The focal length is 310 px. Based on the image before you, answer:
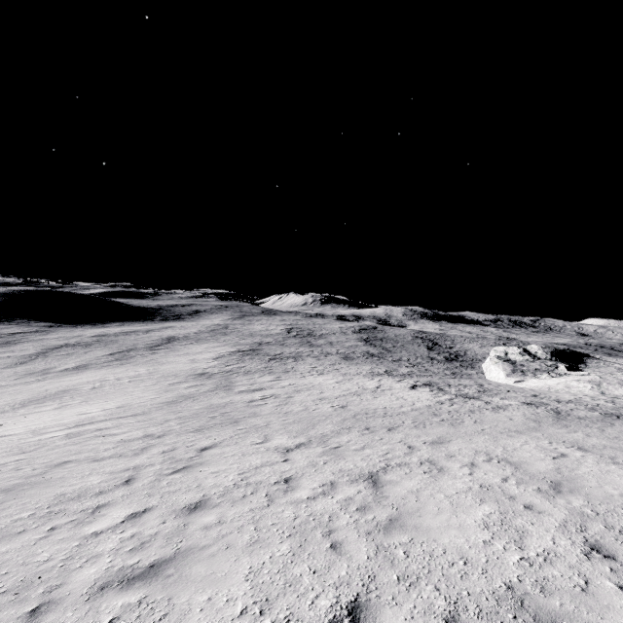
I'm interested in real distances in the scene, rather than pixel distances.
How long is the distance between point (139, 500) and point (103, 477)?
2187 mm

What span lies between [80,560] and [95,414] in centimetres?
1565

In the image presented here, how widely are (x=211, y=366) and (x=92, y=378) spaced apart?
43.7ft

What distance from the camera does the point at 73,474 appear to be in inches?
338

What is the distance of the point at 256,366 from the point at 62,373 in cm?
2512

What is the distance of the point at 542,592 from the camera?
4105 mm

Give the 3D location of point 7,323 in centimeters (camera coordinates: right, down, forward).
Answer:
(-7654, 306, 7838)

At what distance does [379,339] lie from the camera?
77.4 meters

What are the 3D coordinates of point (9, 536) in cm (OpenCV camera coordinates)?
(-559, 417, 577)

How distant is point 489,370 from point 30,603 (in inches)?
1824

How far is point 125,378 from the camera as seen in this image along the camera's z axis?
1393 inches

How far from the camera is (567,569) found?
4.50 meters

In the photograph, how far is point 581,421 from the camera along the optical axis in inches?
540

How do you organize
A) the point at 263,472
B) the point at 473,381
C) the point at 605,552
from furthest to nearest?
the point at 473,381, the point at 263,472, the point at 605,552

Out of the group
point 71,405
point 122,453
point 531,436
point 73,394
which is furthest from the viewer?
point 73,394

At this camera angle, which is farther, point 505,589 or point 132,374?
point 132,374

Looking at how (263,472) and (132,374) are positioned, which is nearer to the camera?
(263,472)

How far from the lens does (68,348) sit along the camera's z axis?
57.2 metres

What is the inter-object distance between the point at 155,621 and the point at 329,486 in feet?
14.2

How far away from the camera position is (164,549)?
5.24m

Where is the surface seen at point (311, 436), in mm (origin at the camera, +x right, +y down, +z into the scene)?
(-18, 4665, 11617)

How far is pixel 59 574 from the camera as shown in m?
4.73

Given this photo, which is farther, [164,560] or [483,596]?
[164,560]
